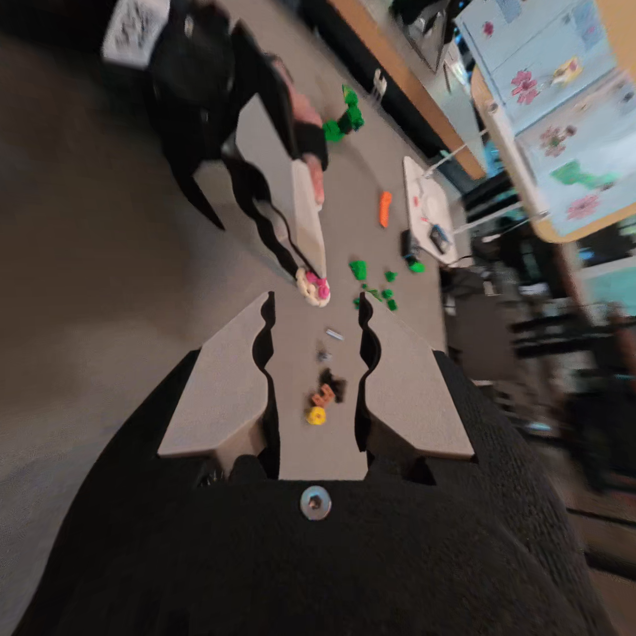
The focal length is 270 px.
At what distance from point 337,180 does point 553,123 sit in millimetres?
332

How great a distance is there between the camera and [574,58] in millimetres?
370

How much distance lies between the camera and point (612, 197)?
0.421 metres

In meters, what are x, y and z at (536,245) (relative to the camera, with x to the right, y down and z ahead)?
(1.336, -0.443, 1.634)

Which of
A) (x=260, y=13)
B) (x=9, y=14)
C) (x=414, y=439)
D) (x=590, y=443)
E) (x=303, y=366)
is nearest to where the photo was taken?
(x=414, y=439)

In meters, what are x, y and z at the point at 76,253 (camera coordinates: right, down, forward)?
(-0.162, -0.043, 0.179)

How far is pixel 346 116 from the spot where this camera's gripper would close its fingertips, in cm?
36.6

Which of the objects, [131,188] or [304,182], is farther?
[131,188]

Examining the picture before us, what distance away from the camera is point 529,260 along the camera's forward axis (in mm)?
2028

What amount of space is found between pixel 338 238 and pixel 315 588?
1.150ft

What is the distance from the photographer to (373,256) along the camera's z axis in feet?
1.309

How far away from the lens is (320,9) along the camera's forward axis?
45.9 centimetres

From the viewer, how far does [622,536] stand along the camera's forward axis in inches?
96.69

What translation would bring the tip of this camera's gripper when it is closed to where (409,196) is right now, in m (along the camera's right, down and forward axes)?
(0.178, -0.224, 0.367)

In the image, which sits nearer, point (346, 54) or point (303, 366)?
point (303, 366)

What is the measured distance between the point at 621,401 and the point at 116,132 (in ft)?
6.050

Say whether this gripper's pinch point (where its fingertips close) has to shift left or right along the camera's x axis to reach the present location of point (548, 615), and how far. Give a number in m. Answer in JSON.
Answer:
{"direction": "right", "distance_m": 0.033}

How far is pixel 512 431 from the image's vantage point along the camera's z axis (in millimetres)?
67

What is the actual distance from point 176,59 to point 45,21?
0.197 ft

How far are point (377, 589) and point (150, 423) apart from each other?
0.201 ft

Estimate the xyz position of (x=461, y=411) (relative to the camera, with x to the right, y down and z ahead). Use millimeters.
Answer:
(39, 25, 72)

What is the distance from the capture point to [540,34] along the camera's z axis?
14.61 inches

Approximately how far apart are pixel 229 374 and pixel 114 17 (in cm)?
17.7

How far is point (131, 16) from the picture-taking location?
130 millimetres

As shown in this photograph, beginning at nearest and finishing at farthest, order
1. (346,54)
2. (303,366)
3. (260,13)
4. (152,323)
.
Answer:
(152,323) < (303,366) < (260,13) < (346,54)

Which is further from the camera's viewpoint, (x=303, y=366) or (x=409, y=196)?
(x=409, y=196)

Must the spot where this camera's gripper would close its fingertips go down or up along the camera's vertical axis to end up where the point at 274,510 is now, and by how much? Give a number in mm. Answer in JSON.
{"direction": "down", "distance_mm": 49}
